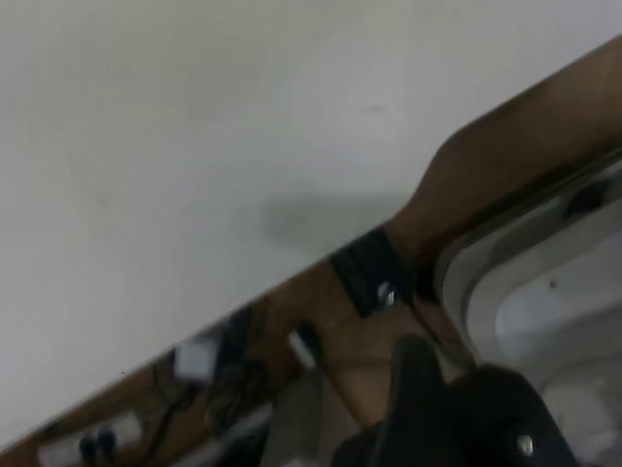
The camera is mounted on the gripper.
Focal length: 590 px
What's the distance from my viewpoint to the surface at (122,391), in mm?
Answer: 1423 mm.
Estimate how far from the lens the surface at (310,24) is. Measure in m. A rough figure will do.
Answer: 0.37 m.
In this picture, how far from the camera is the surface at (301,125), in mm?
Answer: 371 mm.
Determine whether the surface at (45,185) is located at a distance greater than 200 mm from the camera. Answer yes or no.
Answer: Yes.
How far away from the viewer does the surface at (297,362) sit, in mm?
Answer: 1412 mm.
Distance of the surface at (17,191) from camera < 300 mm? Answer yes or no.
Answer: No.
